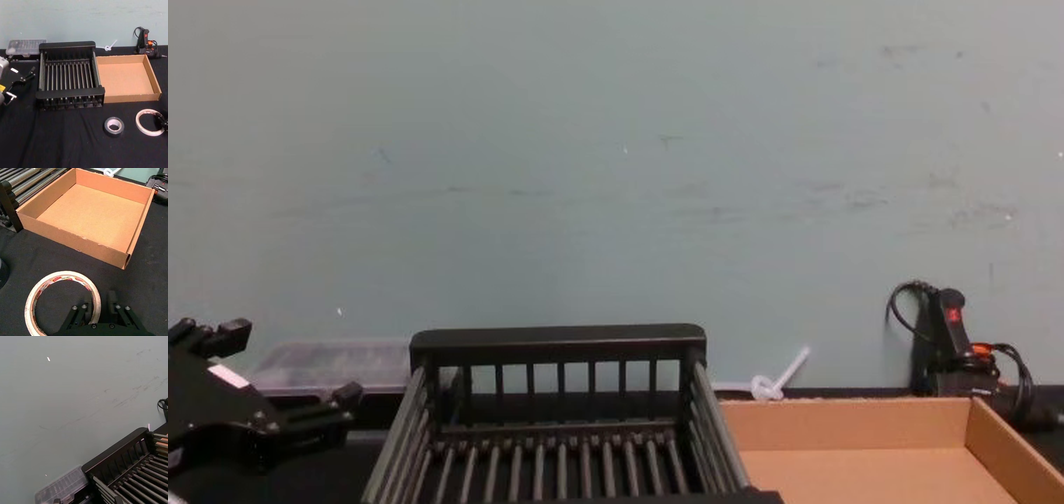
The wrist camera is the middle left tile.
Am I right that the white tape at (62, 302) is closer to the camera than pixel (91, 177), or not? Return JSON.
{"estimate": true}
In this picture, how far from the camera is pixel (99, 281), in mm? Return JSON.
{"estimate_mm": 198}
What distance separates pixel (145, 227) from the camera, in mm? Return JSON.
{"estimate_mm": 267}
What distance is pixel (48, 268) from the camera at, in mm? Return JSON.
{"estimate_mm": 213}
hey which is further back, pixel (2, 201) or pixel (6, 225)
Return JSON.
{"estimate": "pixel (6, 225)"}
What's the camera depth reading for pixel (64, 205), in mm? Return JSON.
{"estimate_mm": 308}
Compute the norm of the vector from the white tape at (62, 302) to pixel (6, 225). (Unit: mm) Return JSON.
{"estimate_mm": 175}
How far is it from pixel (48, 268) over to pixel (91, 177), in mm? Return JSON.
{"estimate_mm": 252}
